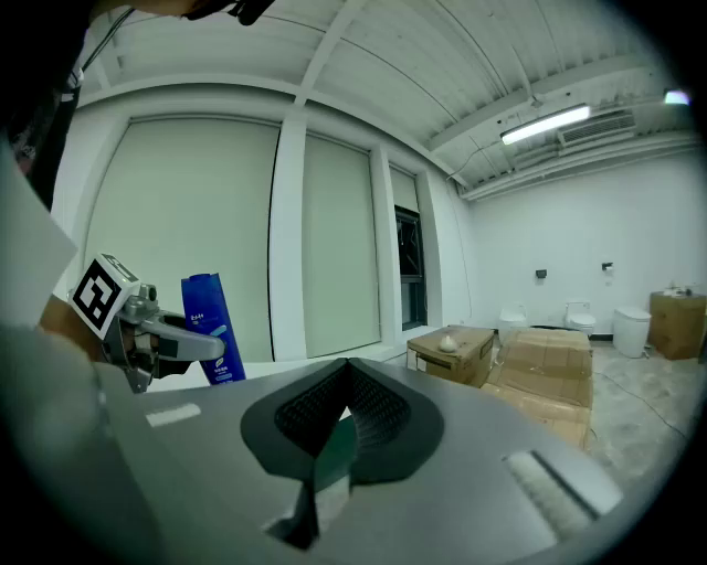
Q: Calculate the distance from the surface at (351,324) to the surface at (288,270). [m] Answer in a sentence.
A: The straight-line distance between the surface at (351,324) and the surface at (288,270) is 0.69 meters.
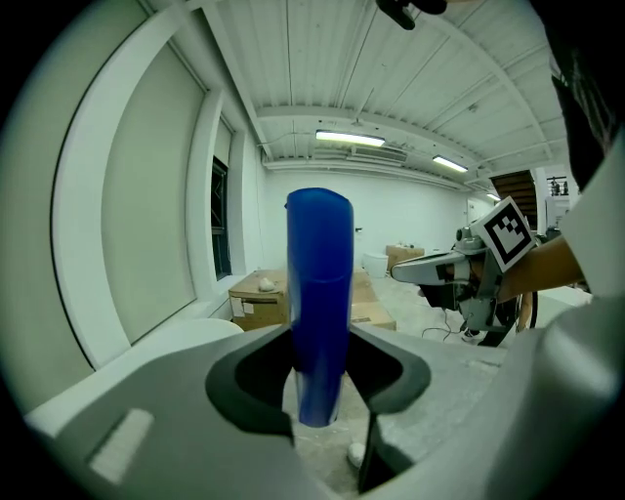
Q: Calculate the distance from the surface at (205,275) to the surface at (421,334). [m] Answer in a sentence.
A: The straight-line distance between the surface at (205,275) and the surface at (421,334) is 2.07 meters.
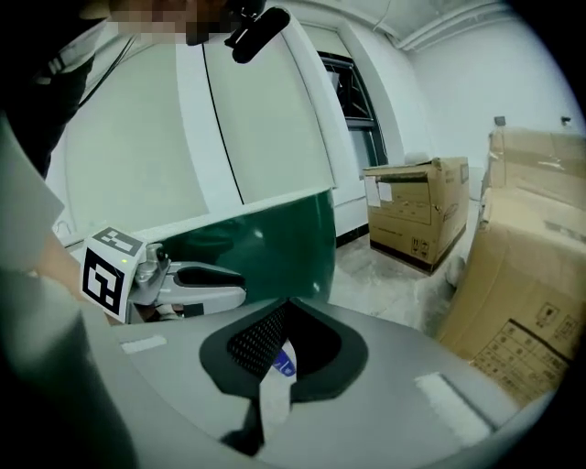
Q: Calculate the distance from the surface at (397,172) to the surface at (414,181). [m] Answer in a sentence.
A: The straight-line distance between the surface at (397,172) and the surface at (414,181) is 0.10 meters.
